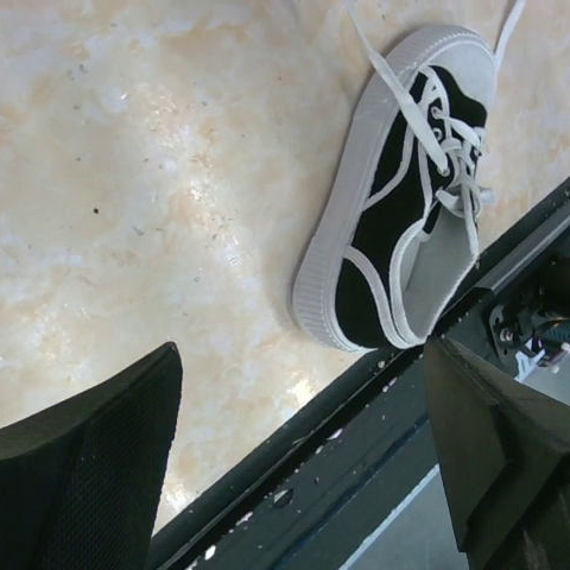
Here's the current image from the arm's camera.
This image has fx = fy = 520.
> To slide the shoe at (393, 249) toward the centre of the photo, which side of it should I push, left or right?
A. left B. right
B
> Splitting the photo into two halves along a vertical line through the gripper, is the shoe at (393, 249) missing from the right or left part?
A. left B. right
A
